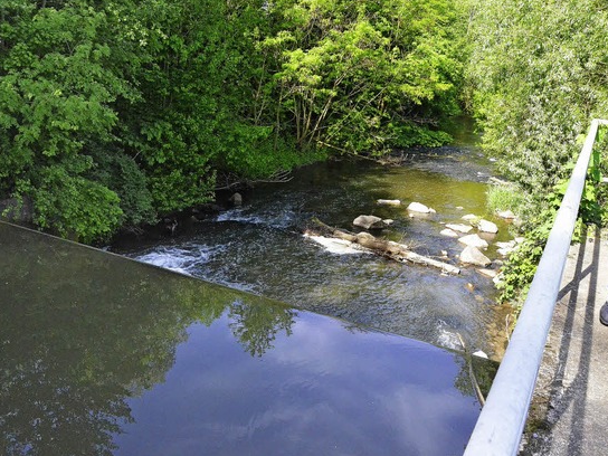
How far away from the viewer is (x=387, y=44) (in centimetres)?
1851

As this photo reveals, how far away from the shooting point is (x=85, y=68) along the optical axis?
7.27 metres

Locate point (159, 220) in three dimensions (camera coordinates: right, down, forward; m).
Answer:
(-3.14, -0.16, 11.40)

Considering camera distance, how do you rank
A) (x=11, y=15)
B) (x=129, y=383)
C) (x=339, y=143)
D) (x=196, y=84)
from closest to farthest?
(x=129, y=383)
(x=11, y=15)
(x=196, y=84)
(x=339, y=143)

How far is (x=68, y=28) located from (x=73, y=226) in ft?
9.47

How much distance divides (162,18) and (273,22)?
7.37m

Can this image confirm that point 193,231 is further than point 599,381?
Yes

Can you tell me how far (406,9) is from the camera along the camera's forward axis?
19.0 meters

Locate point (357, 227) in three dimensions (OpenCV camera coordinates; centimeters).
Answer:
(124, -1, 1250)

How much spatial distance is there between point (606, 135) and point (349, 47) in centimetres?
1112

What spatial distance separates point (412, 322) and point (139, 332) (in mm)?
5926

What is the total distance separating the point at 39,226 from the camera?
793cm

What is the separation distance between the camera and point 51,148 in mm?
7355

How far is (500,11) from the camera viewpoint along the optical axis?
13.3 meters

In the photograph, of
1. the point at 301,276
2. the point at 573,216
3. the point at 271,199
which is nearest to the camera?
the point at 573,216

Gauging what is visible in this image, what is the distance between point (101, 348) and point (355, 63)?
16668 mm

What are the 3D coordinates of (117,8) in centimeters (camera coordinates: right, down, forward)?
(-293, -346, 824)

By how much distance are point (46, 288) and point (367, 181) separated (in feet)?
48.1

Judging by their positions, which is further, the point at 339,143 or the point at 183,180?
the point at 339,143

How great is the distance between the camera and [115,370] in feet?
8.02

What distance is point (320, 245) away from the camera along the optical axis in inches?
439

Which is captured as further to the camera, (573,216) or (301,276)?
(301,276)

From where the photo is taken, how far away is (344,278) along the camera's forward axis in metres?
9.52
